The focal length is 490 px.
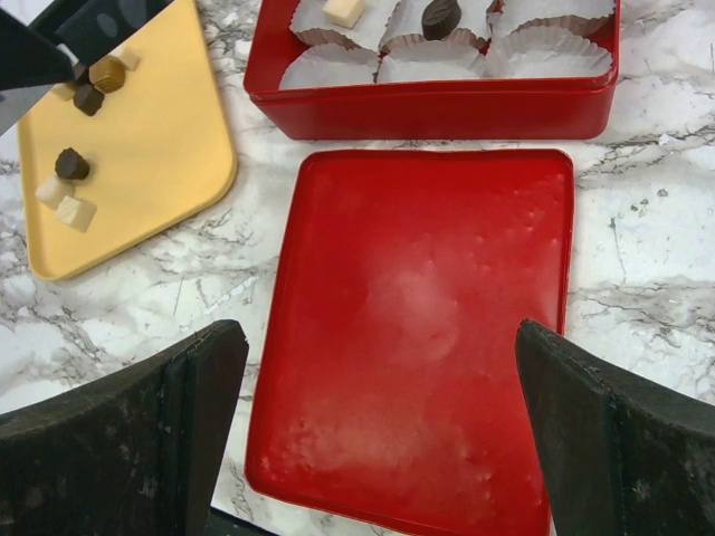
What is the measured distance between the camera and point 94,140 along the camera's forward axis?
1.593 feet

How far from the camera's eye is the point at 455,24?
0.365 m

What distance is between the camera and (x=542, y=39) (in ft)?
1.058

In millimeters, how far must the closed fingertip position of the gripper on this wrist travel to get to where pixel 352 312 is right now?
196

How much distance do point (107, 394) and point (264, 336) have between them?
268 mm

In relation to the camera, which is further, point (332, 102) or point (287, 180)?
point (287, 180)

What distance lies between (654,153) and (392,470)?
26.4cm

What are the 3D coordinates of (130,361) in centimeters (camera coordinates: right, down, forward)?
(-18.4, 7.6, 40.7)

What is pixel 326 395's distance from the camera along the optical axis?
336mm

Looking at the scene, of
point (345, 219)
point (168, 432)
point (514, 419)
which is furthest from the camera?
point (345, 219)

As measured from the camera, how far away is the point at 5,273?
0.487 metres

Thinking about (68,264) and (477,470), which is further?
(68,264)

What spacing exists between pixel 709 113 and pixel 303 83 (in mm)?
293

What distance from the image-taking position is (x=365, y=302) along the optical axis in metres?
0.342

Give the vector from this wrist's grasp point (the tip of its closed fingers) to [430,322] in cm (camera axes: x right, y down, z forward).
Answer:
(4.3, 1.7, 17.3)

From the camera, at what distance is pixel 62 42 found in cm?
25.0

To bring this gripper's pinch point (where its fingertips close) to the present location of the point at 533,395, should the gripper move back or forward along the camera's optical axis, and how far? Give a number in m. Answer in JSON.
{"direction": "back", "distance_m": 0.022}

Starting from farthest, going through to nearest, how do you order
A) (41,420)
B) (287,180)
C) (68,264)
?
(68,264)
(287,180)
(41,420)

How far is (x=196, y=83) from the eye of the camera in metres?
0.456

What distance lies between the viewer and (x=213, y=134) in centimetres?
43.2

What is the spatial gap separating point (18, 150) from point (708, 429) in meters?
0.629

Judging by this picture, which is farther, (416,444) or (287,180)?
(287,180)

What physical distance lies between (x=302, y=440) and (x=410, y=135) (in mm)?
230

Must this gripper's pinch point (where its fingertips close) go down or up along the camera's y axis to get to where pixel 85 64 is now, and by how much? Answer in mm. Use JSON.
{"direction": "up", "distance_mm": 124}

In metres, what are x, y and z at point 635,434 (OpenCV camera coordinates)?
(0.043, 0.026, 0.071)

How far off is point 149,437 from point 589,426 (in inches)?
3.33

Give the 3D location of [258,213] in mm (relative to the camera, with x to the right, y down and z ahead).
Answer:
(-79, -43, 397)
